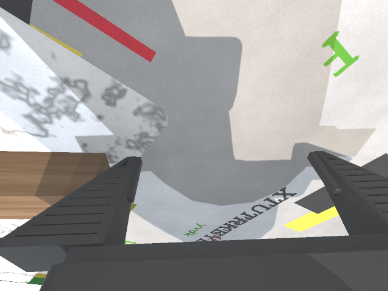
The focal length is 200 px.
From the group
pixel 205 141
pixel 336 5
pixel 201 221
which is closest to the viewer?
pixel 336 5

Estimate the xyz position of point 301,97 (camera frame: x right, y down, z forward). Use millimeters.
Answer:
(53, -24, 100)

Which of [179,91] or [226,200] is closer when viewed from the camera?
[179,91]

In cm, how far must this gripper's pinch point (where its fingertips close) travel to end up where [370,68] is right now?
7.6

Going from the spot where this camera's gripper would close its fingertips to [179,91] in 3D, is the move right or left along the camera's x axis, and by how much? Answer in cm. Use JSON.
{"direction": "left", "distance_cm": 2.4}

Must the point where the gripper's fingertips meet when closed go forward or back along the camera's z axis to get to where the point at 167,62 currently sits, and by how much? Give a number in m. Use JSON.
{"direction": "back", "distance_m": 0.018}

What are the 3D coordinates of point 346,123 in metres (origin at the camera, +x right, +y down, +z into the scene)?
(0.085, -0.012, 0.112)

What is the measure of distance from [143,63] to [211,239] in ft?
0.62

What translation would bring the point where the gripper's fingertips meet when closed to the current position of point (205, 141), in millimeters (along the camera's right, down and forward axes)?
(-10, -8, 14)

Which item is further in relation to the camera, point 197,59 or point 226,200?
point 226,200

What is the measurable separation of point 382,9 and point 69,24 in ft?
0.38

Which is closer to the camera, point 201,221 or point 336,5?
point 336,5

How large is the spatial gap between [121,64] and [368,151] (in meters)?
0.15

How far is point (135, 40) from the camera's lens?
0.08 m

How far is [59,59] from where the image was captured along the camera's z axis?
8.4cm

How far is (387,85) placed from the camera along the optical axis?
0.317 ft

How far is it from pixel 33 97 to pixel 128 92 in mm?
45

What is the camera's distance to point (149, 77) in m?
0.09

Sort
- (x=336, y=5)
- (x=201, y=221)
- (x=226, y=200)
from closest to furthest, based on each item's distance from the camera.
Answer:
(x=336, y=5) → (x=226, y=200) → (x=201, y=221)

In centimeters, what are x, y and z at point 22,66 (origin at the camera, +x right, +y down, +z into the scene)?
(-7.3, -3.4, 8.5)

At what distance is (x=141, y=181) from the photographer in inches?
5.58

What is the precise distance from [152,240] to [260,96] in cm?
18.3

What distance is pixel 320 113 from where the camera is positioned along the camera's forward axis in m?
0.11

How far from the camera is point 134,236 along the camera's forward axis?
0.20 meters

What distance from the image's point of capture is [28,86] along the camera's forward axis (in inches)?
3.59

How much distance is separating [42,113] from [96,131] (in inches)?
1.02

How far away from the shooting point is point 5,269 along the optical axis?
25.6 cm
